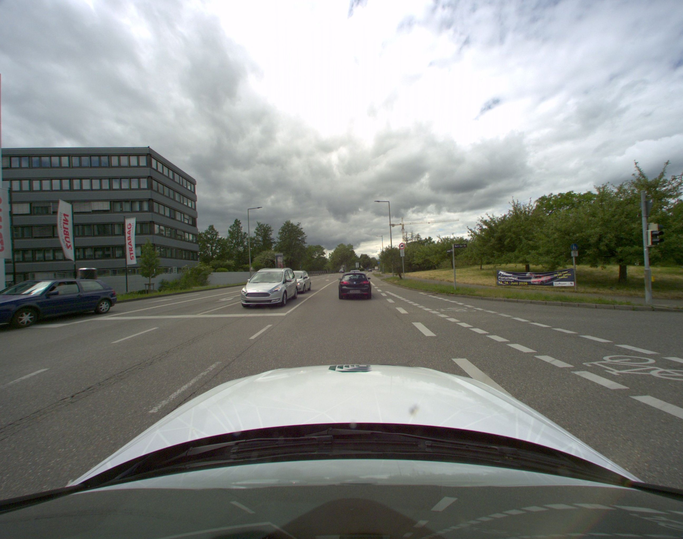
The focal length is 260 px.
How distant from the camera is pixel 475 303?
11.2 meters

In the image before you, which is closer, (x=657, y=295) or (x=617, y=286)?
(x=657, y=295)

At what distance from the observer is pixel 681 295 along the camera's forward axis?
11.9 metres

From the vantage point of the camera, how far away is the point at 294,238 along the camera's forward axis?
67.6m

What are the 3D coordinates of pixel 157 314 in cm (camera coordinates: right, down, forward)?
(-710, 173, 961)

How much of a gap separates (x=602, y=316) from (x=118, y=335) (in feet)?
45.1

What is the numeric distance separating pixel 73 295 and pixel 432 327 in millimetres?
12146

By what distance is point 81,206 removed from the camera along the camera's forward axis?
37208 millimetres

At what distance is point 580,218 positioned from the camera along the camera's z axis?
49.8ft

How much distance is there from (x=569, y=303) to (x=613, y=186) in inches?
416

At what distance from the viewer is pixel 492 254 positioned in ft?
74.6

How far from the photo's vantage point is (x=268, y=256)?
2019 inches

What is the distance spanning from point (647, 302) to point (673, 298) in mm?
4022

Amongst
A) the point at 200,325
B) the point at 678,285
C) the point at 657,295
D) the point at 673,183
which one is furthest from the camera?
the point at 678,285

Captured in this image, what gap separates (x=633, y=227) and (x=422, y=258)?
108 ft

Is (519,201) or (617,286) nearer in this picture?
(617,286)

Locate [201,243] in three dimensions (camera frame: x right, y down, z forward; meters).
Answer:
(-40.11, -6.81, 70.62)

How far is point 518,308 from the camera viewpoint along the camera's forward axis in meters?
9.68

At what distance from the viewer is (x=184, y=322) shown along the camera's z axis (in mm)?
7904

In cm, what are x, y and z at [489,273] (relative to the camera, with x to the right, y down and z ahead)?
(1408, 56, 2514)

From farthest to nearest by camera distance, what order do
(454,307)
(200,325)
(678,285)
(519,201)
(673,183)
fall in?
(519,201) > (678,285) > (673,183) > (454,307) > (200,325)

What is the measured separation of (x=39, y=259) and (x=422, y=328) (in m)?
55.8

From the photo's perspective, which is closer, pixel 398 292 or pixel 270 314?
pixel 270 314
